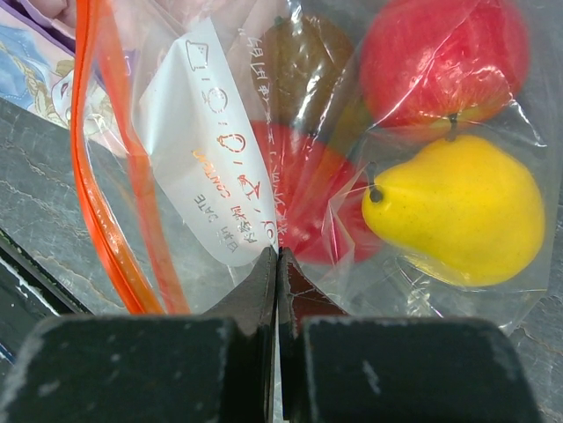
Q: With the camera turned upside down around its lens axis, which side of the red apple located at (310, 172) would the yellow pear be on, left or right?
A: Left
Q: A person stands in front of the camera, facing it. Which of their hands, right or left, is nearer to the yellow pear?
A: Left
